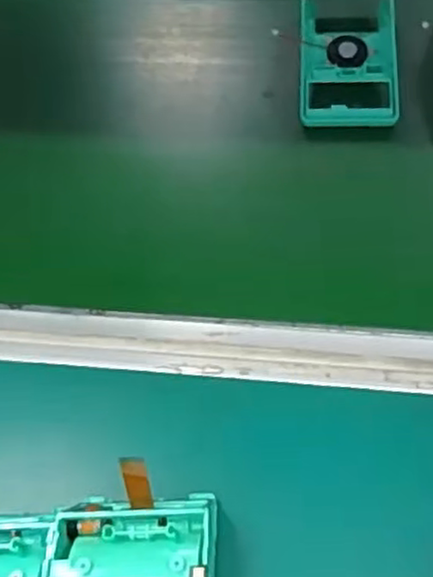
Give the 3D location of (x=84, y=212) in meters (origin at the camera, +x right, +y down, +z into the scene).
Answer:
(-0.157, -0.092, 0.826)

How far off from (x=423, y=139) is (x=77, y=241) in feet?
1.467

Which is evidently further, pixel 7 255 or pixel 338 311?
pixel 338 311

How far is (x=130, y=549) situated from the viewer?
34.2 cm

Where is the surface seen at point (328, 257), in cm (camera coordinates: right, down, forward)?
(15.0, -4.2, 90.9)

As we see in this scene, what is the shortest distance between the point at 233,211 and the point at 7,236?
0.922ft

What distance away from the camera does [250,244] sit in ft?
2.966

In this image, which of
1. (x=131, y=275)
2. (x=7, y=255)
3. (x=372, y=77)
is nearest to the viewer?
(x=372, y=77)

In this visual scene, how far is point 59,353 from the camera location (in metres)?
0.453

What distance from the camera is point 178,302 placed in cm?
89.7

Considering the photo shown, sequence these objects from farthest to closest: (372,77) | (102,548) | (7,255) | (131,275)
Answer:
(131,275), (7,255), (372,77), (102,548)

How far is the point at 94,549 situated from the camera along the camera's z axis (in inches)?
13.56

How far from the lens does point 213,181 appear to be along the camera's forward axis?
0.876 m

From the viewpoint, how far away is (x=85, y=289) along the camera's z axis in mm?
850

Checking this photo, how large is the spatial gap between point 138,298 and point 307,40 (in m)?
0.417

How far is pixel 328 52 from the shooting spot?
56.8 cm

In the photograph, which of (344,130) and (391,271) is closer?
(344,130)

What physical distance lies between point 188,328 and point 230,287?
18.33 inches

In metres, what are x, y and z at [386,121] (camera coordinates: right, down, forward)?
(0.137, -0.135, 0.537)

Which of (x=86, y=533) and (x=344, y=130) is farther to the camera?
(x=344, y=130)

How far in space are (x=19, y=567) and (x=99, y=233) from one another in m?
0.542

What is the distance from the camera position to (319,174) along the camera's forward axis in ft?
2.875

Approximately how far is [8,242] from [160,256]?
18.9cm
